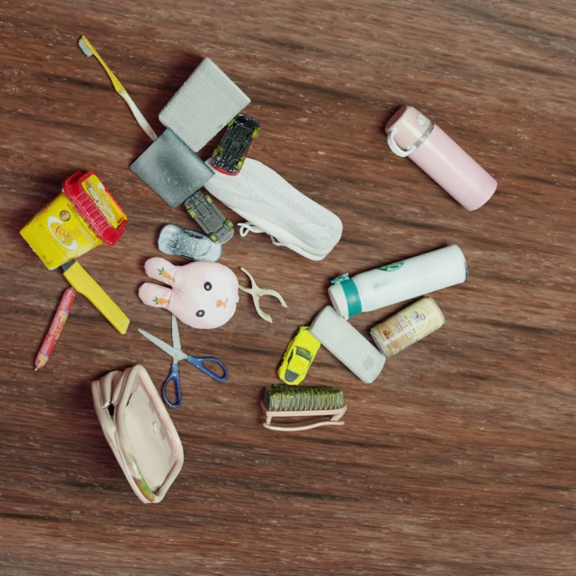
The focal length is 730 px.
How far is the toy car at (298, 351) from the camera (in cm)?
123.9
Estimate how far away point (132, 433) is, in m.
1.081
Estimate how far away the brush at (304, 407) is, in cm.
124.7
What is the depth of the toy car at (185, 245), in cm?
117.0
